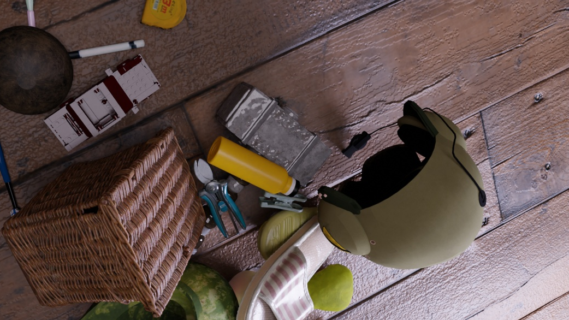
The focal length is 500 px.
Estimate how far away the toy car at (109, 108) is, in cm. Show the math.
Opposite edges: (58, 140), (150, 68)
Physical size ≈ 16.8 cm
Size in pixels = sqrt((150 - 58)^2 + (140 - 68)^2) = 117 px
Distance = focal length * physical size / size in pixels = 500 * 16.8 / 117 = 71.8 cm
